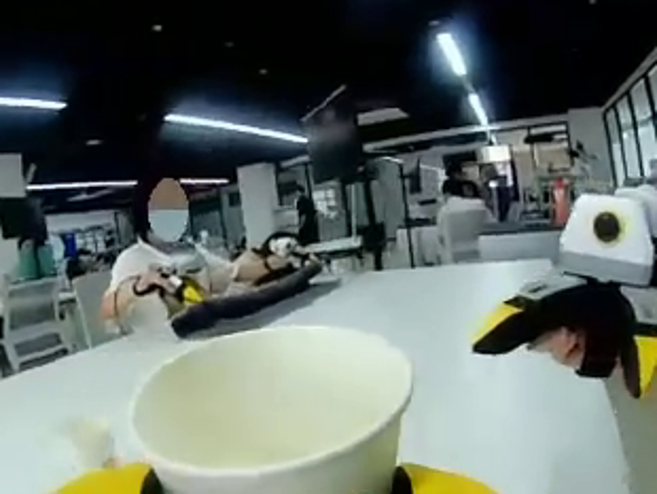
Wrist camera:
### depth of the point at (x=295, y=314)
(Unit: millimetres) Roughly is fine. Format: JSON
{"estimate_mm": 1224}

### depth of the point at (x=374, y=117)
(Unit: millimetres) Roughly is fine. Format: JSON
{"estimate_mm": 6004}

### depth of the point at (x=30, y=363)
(Unit: millimetres) Roughly is fine. Format: JSON
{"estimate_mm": 2359}

### depth of the point at (x=460, y=331)
(Unit: millimetres) Roughly is fine. Format: JSON
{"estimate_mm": 862}

### depth of the point at (x=569, y=232)
(Unit: millimetres) Roughly is fine. Format: JSON
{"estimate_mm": 319}

### depth of the point at (x=399, y=486)
(Unit: millimetres) Roughly is fine. Format: JSON
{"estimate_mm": 101}

### How far off is the point at (x=143, y=346) from whoever took this picture? (Unit: millimetres) Roughly is fine. Format: JSON
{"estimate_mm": 1054}

